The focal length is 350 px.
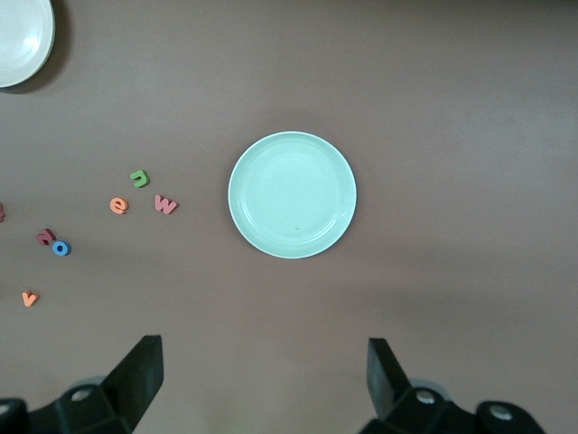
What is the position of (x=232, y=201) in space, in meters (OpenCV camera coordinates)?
(-0.092, -0.027, 0.549)

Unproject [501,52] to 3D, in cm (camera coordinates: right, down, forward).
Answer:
(31.7, -24.9, 52.1)

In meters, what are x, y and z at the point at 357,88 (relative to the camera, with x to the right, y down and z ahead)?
(0.101, -0.200, 0.535)

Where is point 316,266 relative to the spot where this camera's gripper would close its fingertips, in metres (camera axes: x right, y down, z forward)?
(0.053, 0.020, 0.423)

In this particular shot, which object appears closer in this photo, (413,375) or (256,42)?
(256,42)

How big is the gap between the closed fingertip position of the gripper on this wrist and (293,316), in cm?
45.4

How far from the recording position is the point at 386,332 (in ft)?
1.980

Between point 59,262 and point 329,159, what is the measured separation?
49.4cm

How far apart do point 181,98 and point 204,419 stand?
0.573 m

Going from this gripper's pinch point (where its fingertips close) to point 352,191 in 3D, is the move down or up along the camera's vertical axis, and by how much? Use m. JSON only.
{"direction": "up", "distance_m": 0.102}

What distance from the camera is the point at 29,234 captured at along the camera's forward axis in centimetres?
59.2

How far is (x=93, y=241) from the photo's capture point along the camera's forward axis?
591 mm

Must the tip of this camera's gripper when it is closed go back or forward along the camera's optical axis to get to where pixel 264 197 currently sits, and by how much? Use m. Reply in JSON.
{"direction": "forward", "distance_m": 0.401}

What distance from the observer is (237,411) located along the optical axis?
2.105 feet

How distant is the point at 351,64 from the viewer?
52.9cm

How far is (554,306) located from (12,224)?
932 mm

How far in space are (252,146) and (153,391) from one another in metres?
0.429

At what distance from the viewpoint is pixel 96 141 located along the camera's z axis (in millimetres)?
560

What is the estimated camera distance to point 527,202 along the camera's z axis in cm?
55.8

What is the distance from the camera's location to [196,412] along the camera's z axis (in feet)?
2.115

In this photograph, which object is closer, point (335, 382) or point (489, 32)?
point (489, 32)

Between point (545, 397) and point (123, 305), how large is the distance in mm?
764

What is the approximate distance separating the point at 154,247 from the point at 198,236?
7.8 centimetres

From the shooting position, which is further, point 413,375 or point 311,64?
point 413,375

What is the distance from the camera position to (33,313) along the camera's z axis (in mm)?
619
